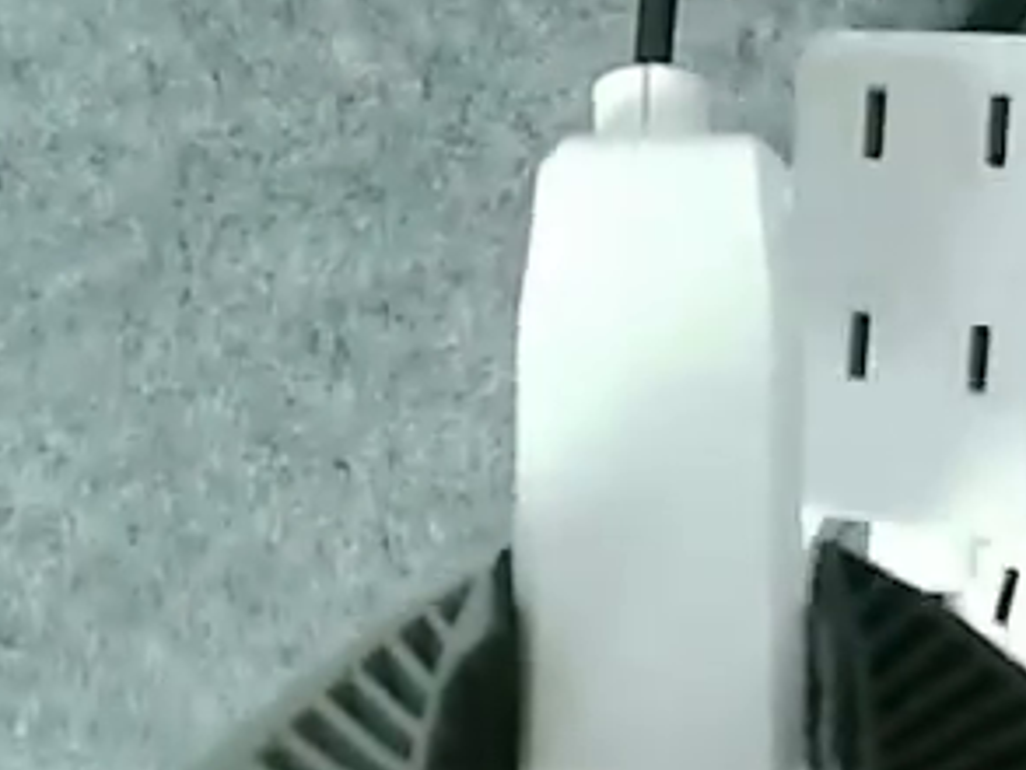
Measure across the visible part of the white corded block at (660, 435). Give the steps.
Actual size: about 2.2 cm
Edge pixels: (516, 435), (796, 435)
Apparent size = 796 - 516 = 280 px
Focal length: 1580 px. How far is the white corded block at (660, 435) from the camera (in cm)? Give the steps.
Depth = focal length * actual size / apparent size = 1580 * 2.2 / 280 = 12.4 cm
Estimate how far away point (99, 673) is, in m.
0.29
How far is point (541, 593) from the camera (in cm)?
12.5
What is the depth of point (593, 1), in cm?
23.4
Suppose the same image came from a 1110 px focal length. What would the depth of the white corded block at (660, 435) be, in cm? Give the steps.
Depth = focal length * actual size / apparent size = 1110 * 2.2 / 280 = 8.7 cm
